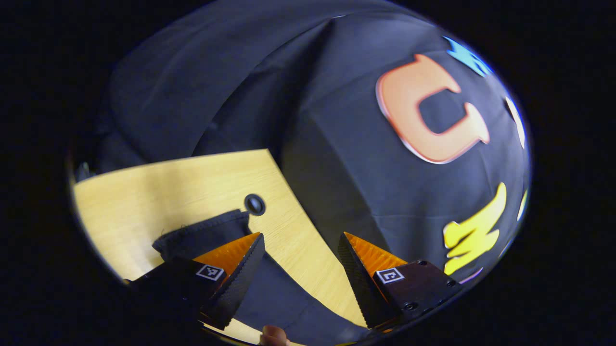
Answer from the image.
Input: Is point (x=267, y=193) nearer the camera than point (x=406, y=88), or is it the reverse?
Output: point (x=406, y=88)
Input: Is point (x=203, y=146) nearer the camera than point (x=295, y=98), or is it the reverse?
Output: point (x=295, y=98)
Input: Is point (x=245, y=101) nearer the camera than point (x=329, y=74), or is it the reverse?
Output: point (x=329, y=74)
Input: How far does point (x=242, y=161) lie from the point of view of this shot?
Output: 0.395 meters
